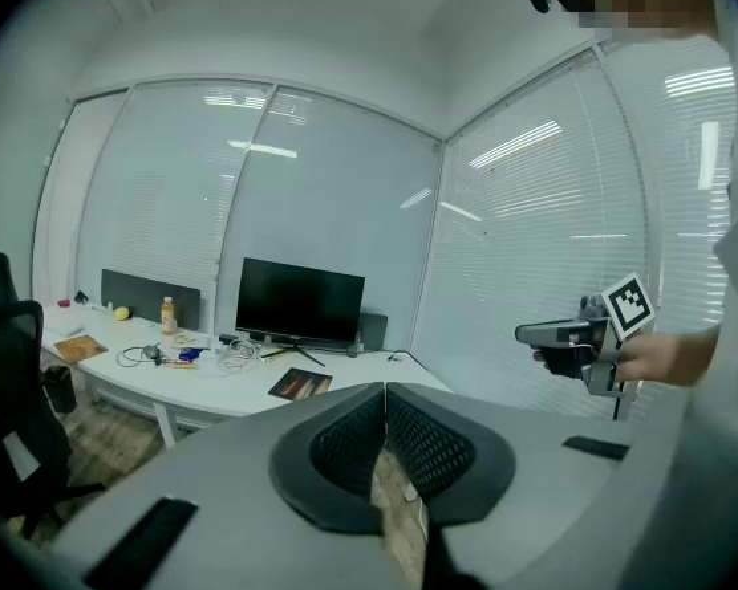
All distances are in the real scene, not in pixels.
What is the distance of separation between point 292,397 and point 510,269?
3.313 feet

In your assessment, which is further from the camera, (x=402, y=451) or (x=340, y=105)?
(x=340, y=105)

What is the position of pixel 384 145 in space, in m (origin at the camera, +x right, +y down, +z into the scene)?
(0.089, -1.029, 1.168)

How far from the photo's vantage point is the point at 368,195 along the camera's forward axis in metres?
1.186

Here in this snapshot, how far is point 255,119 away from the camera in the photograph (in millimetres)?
917

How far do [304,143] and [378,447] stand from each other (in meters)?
1.441

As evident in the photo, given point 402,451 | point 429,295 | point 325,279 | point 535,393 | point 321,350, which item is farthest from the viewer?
point 429,295

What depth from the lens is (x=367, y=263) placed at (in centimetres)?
123.9

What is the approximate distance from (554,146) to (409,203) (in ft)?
2.975

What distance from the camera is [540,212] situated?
0.600 metres

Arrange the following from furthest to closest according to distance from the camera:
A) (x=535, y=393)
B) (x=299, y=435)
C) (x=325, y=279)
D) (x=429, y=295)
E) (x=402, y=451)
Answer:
(x=429, y=295) → (x=325, y=279) → (x=535, y=393) → (x=402, y=451) → (x=299, y=435)

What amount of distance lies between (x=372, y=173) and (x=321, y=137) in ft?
1.321

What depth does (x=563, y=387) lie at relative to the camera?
1.519 feet

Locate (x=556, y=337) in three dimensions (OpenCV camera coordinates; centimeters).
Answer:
(24.5, 6.0, 19.8)

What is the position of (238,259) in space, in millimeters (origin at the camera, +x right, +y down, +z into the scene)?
(-739, -195, 1026)

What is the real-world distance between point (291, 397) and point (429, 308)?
0.943m

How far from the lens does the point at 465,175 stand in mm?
1049

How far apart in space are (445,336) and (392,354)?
378 mm

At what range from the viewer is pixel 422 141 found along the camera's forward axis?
1240mm

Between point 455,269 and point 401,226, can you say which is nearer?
point 455,269

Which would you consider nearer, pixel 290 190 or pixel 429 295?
pixel 290 190

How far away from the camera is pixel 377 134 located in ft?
3.761

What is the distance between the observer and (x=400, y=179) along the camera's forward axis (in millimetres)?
1230
